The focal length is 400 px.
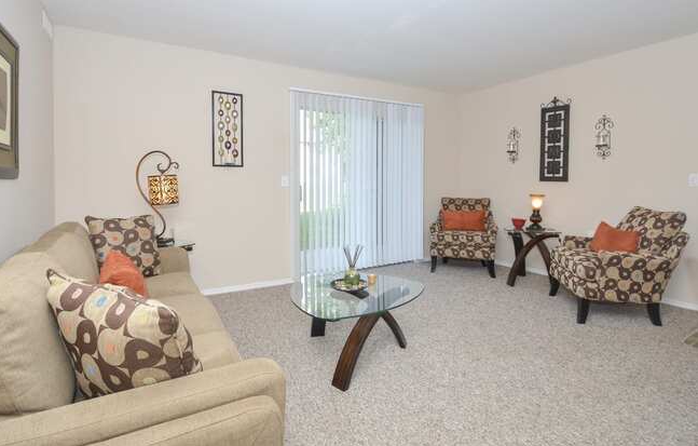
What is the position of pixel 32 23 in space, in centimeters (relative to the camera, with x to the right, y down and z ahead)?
(-212, -134, 266)

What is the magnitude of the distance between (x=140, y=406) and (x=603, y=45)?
15.1 ft

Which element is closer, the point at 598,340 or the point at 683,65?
the point at 598,340

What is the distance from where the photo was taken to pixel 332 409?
6.59ft

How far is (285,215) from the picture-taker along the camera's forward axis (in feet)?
14.8

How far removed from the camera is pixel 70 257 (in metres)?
1.76

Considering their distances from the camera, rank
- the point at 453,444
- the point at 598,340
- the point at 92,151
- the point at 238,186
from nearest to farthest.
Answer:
the point at 453,444 → the point at 598,340 → the point at 92,151 → the point at 238,186

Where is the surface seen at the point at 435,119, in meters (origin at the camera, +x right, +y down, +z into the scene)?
(1.24, -1.49, 5.70)

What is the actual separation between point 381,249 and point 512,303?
199cm

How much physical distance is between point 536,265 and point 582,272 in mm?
1838

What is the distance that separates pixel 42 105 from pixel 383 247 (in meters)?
3.84

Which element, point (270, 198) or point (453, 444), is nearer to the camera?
point (453, 444)

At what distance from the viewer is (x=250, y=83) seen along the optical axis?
4.20 m

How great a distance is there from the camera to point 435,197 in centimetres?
579

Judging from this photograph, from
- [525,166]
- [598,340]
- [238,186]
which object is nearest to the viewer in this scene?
[598,340]

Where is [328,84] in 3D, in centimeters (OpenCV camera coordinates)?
(-24, -163, 469)

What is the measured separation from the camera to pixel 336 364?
2.51 metres

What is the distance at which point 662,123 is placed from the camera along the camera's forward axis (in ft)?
12.3

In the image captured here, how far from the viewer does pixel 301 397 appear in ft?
6.95

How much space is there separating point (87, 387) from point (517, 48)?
4211 millimetres

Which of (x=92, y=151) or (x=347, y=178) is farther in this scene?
(x=347, y=178)

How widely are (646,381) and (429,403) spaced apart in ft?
4.25

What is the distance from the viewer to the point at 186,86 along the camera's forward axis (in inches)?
152
